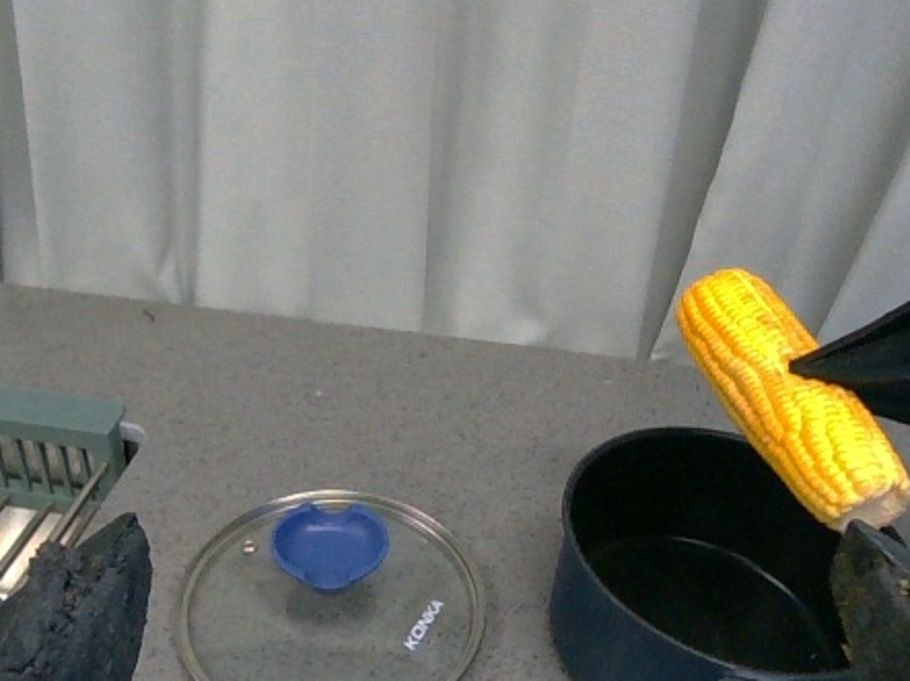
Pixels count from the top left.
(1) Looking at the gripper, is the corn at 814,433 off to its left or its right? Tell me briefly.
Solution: Right, I think.
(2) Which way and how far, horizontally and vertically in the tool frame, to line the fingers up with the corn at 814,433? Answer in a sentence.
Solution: It's 138 mm to the right and 94 mm down in the gripper's frame.
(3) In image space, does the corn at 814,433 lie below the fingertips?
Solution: No.
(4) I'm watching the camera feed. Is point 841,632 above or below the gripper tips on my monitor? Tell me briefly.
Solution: In the image, point 841,632 is below the gripper tips.
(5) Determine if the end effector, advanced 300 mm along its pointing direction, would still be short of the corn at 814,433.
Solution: no
